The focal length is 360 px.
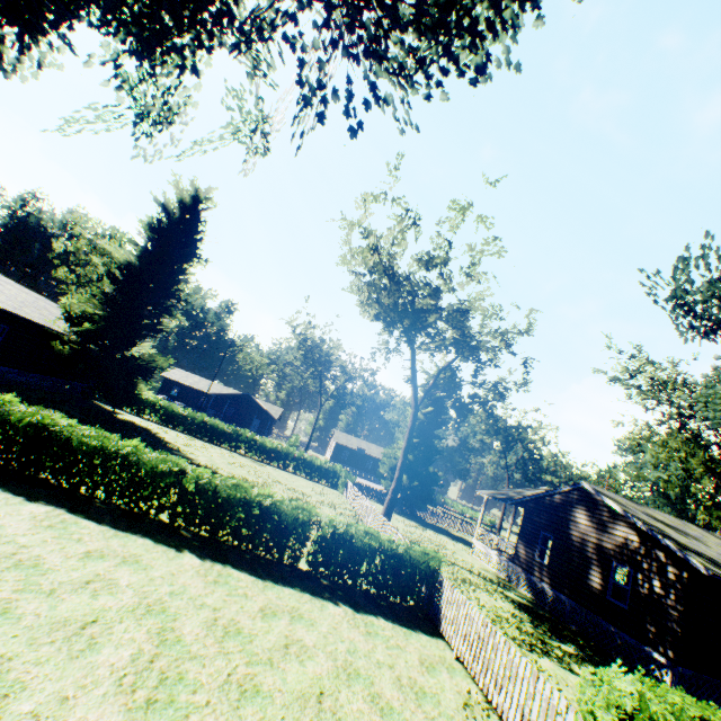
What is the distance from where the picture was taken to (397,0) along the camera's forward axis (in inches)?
222

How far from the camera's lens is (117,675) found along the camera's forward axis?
507cm

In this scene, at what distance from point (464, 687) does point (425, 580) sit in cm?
417

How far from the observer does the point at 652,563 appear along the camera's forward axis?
48.2 feet

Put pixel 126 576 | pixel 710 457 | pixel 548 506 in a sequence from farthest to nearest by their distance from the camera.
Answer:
pixel 710 457 → pixel 548 506 → pixel 126 576

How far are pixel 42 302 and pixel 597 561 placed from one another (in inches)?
1603

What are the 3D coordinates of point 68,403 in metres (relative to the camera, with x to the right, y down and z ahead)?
(-20.94, 3.11, 25.83)

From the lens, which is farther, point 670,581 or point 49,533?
point 670,581

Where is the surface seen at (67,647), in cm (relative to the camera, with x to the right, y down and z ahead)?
(-425, 415, 522)

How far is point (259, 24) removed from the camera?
560 centimetres

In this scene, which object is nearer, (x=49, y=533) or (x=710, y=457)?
(x=49, y=533)

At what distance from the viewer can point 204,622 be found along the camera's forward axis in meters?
6.98

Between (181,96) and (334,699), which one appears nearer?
(334,699)

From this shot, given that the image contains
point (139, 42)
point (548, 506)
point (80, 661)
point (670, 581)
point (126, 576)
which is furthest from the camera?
point (548, 506)

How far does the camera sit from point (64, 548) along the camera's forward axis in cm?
770

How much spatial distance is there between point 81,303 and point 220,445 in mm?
16595

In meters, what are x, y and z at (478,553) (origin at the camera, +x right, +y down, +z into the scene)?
(8.89, 14.59, 27.22)

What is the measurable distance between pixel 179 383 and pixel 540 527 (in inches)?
2366

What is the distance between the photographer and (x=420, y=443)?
3709 cm

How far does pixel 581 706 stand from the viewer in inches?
223

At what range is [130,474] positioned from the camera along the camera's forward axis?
456 inches

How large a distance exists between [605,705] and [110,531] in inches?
428

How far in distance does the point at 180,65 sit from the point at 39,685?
15.2 metres
